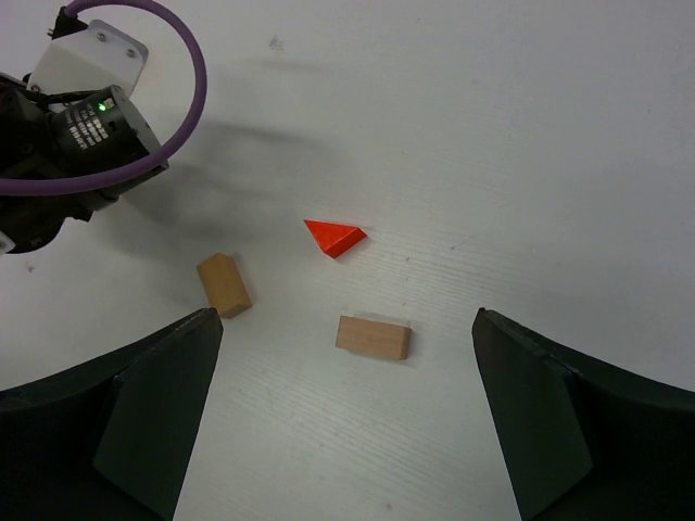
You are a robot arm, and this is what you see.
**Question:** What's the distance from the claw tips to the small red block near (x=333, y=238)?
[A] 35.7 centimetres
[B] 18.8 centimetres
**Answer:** [B]

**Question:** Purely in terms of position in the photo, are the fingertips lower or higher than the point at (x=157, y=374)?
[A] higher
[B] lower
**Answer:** [A]

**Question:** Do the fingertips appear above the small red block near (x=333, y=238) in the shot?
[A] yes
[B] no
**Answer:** [B]

